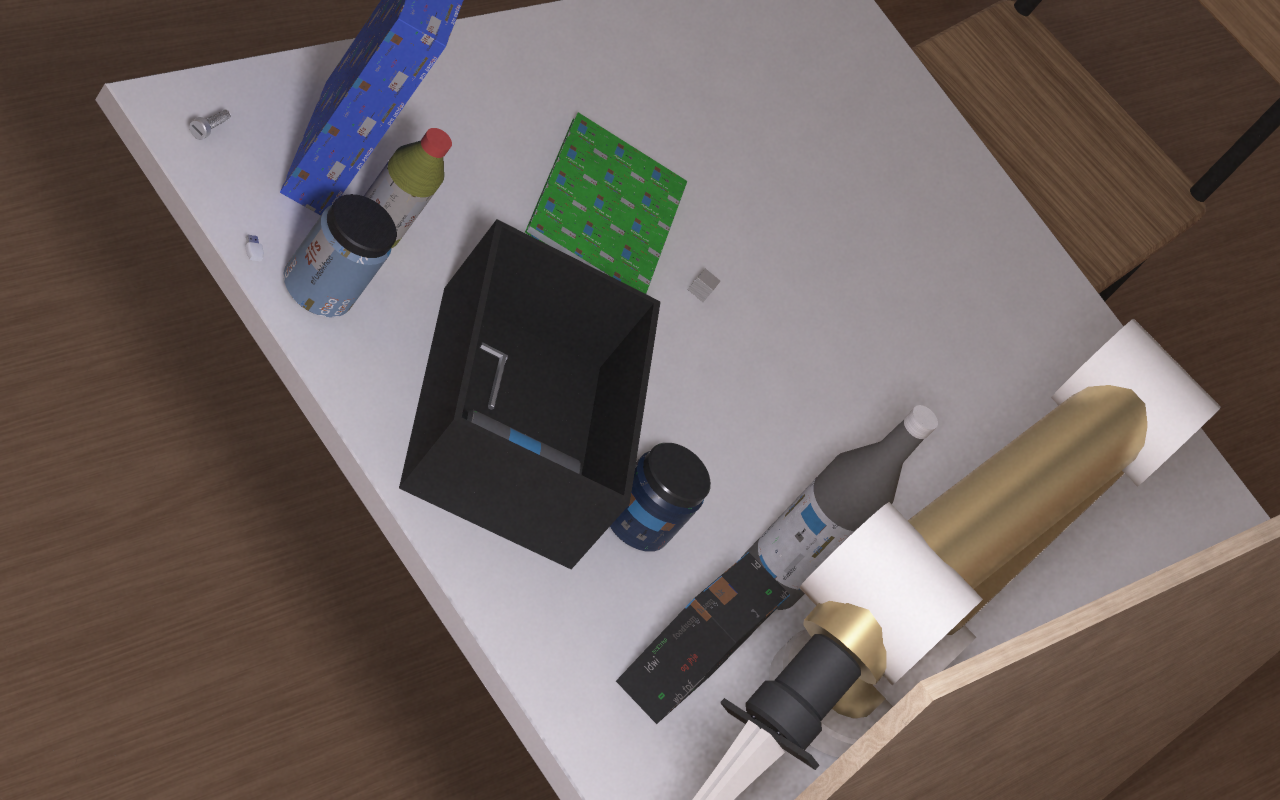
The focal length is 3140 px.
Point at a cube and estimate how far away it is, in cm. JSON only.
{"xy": [704, 285], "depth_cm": 355.7}
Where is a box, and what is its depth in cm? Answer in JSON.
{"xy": [367, 95], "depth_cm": 320.9}
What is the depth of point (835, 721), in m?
3.220
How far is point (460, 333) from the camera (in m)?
3.204
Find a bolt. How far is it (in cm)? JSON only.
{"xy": [206, 125], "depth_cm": 328.9}
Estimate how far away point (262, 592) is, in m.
3.843
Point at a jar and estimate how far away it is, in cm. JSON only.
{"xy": [662, 496], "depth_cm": 321.2}
